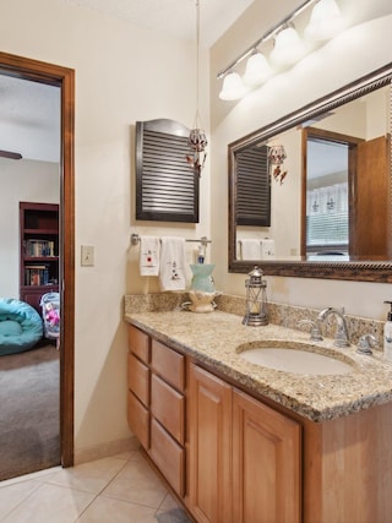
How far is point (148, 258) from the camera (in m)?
1.96
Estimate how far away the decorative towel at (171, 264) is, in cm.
200.7
